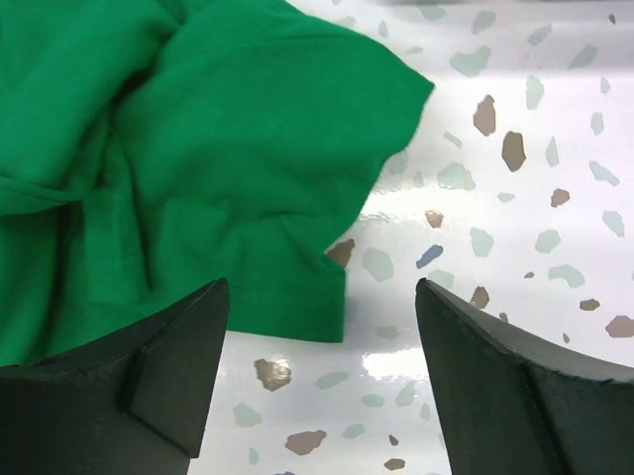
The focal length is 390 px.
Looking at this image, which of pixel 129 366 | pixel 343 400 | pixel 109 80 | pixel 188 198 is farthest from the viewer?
pixel 343 400

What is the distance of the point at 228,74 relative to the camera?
151mm

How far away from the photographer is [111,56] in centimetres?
14.8

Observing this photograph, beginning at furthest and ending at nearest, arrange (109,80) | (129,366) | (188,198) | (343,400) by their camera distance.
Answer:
(343,400), (188,198), (109,80), (129,366)

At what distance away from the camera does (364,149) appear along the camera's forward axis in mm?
156

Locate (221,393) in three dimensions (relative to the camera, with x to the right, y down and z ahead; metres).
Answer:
(-0.052, 0.076, 0.196)

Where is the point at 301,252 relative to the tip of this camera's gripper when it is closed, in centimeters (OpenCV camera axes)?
(-1.0, -1.3, 4.2)

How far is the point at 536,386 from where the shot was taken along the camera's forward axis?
0.066 metres

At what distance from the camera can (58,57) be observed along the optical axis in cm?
14.5

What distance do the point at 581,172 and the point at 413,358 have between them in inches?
5.11

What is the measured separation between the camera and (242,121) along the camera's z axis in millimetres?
150

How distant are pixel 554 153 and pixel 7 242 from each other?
25.8 centimetres

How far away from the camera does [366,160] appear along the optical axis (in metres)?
0.159

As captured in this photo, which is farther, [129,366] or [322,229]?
[322,229]

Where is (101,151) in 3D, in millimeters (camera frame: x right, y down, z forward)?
(-95, -39, 164)

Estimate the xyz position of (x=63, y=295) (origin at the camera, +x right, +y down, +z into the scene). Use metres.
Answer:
(-0.128, 0.025, 0.189)

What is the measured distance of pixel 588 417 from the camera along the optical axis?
0.176 ft

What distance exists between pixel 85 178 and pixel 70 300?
6.7 centimetres

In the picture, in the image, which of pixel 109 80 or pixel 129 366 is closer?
pixel 129 366

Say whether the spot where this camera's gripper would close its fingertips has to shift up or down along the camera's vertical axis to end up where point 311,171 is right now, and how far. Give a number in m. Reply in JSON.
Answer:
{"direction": "up", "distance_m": 0.047}

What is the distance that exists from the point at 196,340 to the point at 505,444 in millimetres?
83

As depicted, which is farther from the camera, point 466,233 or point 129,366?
point 466,233

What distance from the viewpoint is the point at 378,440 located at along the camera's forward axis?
19.8cm

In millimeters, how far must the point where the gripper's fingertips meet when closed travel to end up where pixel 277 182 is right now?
49

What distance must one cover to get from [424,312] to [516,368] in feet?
0.220

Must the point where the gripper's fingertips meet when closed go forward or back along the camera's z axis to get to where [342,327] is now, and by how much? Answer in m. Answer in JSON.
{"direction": "forward", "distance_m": 0.045}

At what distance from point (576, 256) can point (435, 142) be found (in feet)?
0.308
